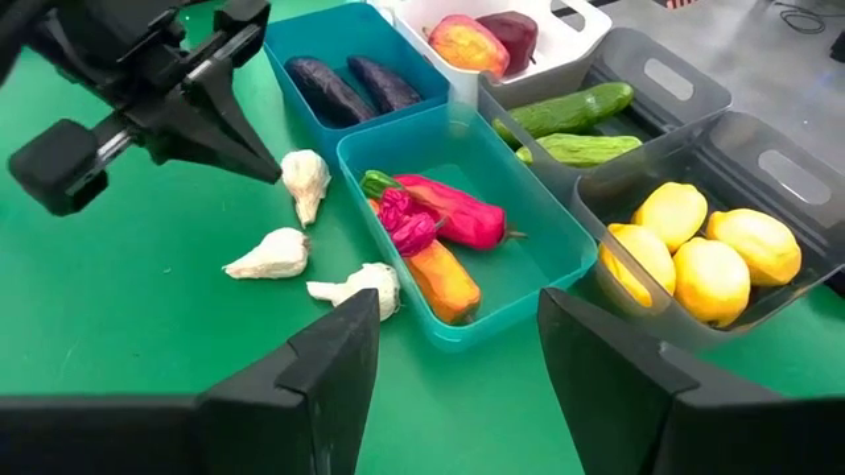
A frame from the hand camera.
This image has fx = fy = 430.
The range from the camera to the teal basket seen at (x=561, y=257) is 325 millimeters.
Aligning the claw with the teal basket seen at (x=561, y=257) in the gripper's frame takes 96 millimeters right and 73 millimeters down.
